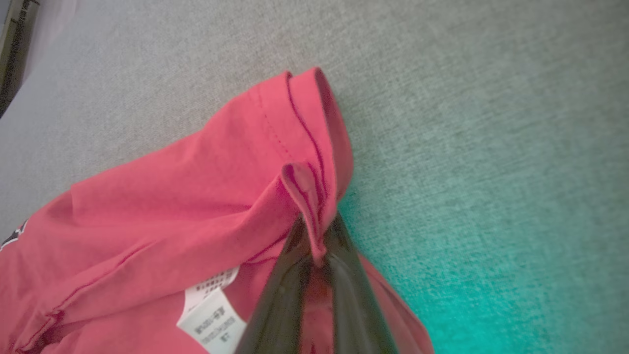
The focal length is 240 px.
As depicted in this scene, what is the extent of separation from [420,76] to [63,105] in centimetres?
27.6

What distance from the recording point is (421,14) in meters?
0.086

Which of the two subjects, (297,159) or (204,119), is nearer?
(297,159)

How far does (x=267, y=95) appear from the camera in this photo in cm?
9.3

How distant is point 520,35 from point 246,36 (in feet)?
0.366

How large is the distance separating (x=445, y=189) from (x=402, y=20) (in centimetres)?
6.5

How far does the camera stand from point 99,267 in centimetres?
11.9

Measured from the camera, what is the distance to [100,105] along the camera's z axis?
163mm

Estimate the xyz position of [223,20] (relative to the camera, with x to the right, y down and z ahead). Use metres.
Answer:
(-0.048, -0.092, 0.124)

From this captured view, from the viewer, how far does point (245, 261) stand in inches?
3.94

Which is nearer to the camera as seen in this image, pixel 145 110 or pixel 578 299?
pixel 578 299

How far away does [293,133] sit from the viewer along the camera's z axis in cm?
9.0

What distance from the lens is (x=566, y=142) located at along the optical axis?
0.068 metres

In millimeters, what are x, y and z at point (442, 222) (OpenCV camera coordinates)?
(42, 9, 80)

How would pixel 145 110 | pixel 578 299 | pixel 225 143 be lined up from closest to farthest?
pixel 578 299, pixel 225 143, pixel 145 110

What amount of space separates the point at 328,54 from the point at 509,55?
63 millimetres

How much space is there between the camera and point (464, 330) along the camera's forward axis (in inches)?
3.01

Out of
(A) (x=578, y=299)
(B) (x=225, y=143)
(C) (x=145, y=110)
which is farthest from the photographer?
(C) (x=145, y=110)

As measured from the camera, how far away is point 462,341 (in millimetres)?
77

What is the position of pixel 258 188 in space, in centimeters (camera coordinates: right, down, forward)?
(-2.3, -0.3, 10.0)

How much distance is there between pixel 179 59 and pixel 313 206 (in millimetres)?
120

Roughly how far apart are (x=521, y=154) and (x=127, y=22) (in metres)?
0.245

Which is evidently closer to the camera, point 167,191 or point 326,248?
point 326,248
